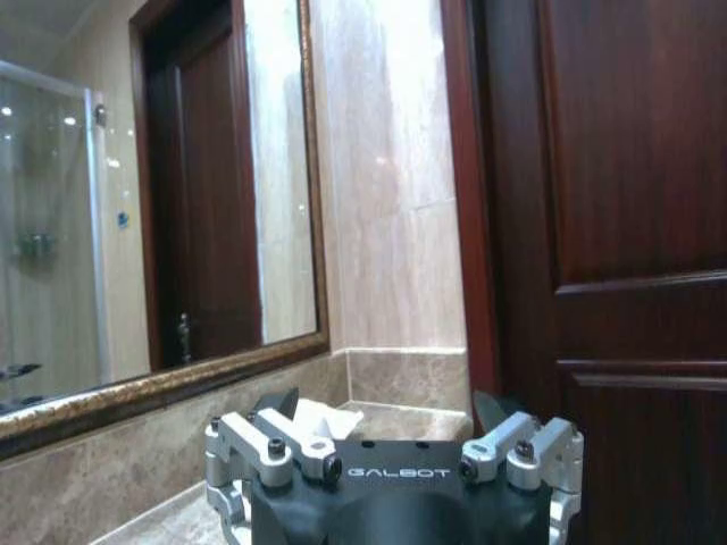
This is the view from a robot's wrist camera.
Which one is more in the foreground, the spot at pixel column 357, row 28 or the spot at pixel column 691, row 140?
spot at pixel column 691, row 140
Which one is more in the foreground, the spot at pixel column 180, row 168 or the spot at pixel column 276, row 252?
spot at pixel column 276, row 252
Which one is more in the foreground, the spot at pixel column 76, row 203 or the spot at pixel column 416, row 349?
spot at pixel column 416, row 349
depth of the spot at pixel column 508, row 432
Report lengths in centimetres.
14.1
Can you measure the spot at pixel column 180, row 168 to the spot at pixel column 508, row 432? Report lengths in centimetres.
193.3
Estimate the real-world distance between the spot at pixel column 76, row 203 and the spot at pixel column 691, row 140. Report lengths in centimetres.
264.4
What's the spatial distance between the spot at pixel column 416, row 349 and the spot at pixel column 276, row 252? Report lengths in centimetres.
57.8
